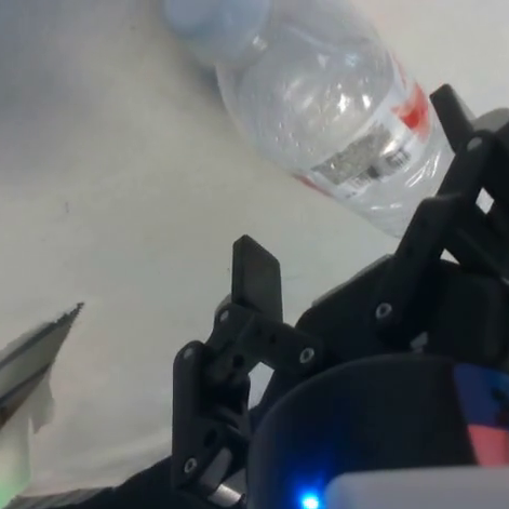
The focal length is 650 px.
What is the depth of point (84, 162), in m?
0.30
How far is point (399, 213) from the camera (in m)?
0.32
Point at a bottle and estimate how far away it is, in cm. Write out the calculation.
Pixel: (322, 92)
Edge pixels: (251, 142), (380, 42)
Apparent size = sqrt((380 - 251)^2 + (142 - 42)^2) = 163 px
Physical size ≈ 5.9 cm
Distance = focal length * physical size / apparent size = 650 * 5.9 / 163 = 23.5 cm
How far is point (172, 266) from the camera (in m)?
0.42
